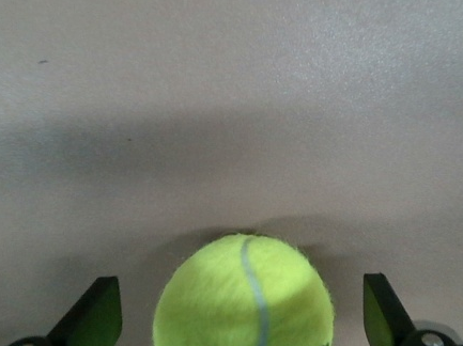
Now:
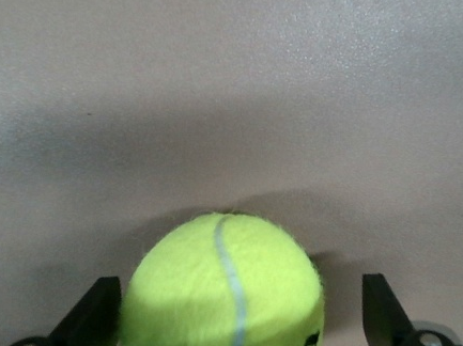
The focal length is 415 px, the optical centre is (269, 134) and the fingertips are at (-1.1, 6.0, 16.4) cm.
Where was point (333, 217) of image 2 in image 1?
[333, 220]
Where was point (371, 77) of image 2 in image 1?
[376, 97]
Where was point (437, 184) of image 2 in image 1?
[437, 194]
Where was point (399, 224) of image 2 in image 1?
[399, 230]
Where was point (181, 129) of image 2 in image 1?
[197, 140]
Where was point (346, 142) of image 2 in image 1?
[350, 153]
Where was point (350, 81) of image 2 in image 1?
[355, 100]
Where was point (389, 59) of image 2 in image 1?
[394, 82]
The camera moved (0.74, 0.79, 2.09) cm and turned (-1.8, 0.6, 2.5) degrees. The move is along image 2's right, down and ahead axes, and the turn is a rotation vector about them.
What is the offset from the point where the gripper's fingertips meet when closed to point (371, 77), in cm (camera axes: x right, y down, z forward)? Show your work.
Same point in image 1: (376, 97)
Lens distortion: small
With the camera's turn undone = (376, 97) rotated by (1.8, -0.6, -2.5) degrees = (370, 79)
Disparity in y = 79 - 77 = 2 px, too small to triangulate
Estimated depth ~ 16.3 cm
Right of the camera = (x - centre x) * depth / focal length = (371 - 269) * 16.3 / 415 = 4.0 cm
Down from the camera = (y - centre y) * depth / focal length = (77 - 134) * 16.3 / 415 = -2.2 cm
From the fingertips = (right, down, depth) - fingertips = (4.0, -2.2, 16.3) - (-1.1, 6.0, 16.4) = (5.1, -8.2, -0.1) cm
Between the fingers? no
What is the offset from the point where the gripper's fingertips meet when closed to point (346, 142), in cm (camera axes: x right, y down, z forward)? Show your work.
Same point in image 1: (350, 153)
Lens distortion: small
With the camera's turn undone = (350, 153) rotated by (1.8, -0.6, -2.5) degrees = (346, 136)
Disparity in y = 136 - 142 = -6 px, too small to triangulate
Estimated depth ~ 16.6 cm
Right of the camera = (x - centre x) * depth / focal length = (346 - 269) * 16.6 / 415 = 3.1 cm
Down from the camera = (y - centre y) * depth / focal length = (142 - 134) * 16.6 / 415 = 0.3 cm
From the fingertips = (right, down, depth) - fingertips = (3.1, 0.3, 16.6) - (-1.1, 6.0, 16.4) = (4.2, -5.7, 0.2) cm
Between the fingers? no
